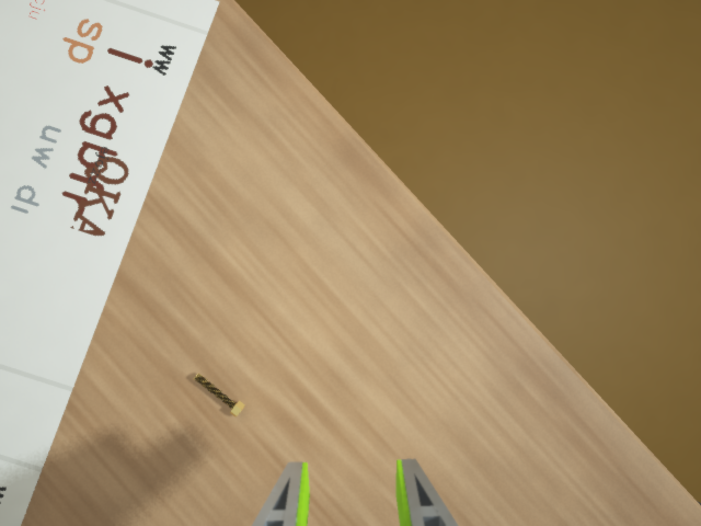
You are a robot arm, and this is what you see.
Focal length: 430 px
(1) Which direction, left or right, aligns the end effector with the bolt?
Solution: Left.
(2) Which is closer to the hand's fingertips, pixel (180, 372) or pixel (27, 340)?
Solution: Pixel (180, 372).
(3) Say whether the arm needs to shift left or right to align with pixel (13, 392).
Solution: Left.
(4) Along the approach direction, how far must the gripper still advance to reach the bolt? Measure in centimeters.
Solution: 5.1 cm.
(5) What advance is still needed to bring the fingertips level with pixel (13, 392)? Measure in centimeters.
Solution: 5.3 cm.
